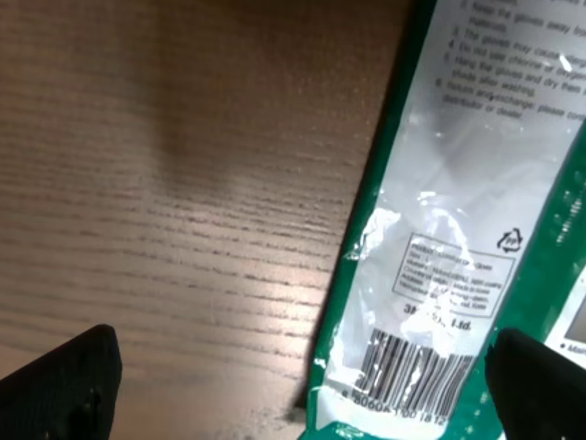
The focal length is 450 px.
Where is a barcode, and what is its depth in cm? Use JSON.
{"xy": [412, 379], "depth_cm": 15.2}
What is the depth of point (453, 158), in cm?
12.8
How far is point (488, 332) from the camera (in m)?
0.144
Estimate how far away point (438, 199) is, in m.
0.132
